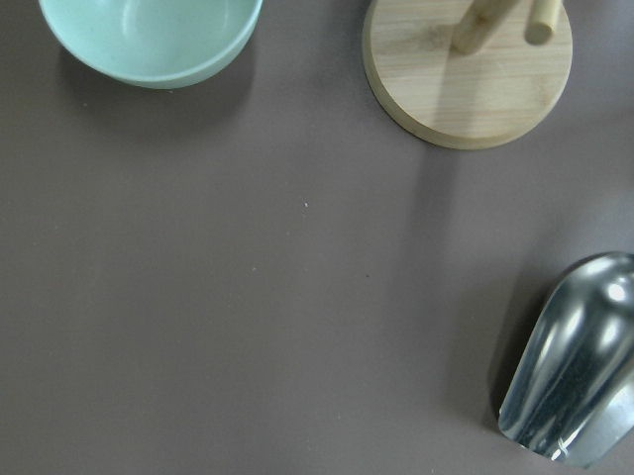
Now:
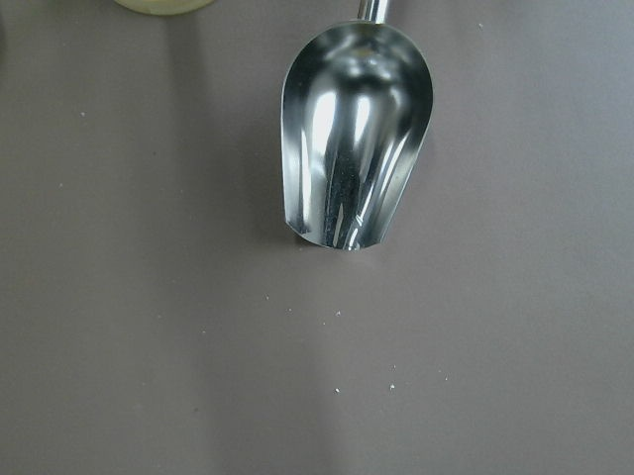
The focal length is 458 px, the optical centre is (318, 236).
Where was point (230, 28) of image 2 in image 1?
[489, 182]
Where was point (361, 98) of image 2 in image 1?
[614, 319]
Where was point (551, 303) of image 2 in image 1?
out of view
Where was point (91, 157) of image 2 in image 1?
[299, 253]
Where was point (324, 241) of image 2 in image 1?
[519, 438]
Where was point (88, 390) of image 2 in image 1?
out of view
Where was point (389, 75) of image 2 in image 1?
out of view
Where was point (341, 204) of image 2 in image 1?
[554, 415]
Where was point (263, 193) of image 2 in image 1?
[465, 360]
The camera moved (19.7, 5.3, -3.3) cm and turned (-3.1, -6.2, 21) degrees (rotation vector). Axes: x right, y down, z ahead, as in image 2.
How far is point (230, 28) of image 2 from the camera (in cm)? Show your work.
In image 1: (489, 182)
Lens distortion: small
With the camera's turn undone = (489, 182) rotated by (3.1, 6.2, -21) degrees = (512, 84)
Shift in x = 512 - 230 = 282 px
Pixels from centre = 512 - 318 = 194 px
Depth = (focal length * move right - pixels from centre * move ahead) / shift = (458 * 19.7 - 194 * (-3.3)) / 282 = (9022.6 - (-640.2)) / 282 = 9662.8 / 282 = 34.3 cm
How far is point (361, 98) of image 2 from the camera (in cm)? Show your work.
In image 1: (614, 319)
Lens distortion: small
With the camera's turn undone = (614, 319) rotated by (3.1, 6.2, -21) degrees = (695, 170)
Shift in x = 695 - 361 = 334 px
Pixels from centre = 695 - 318 = 377 px
Depth = (focal length * move right - pixels from centre * move ahead) / shift = (458 * 19.7 - 377 * (-3.3)) / 334 = (9022.6 - (-1244.1)) / 334 = 10266.7 / 334 = 30.7 cm
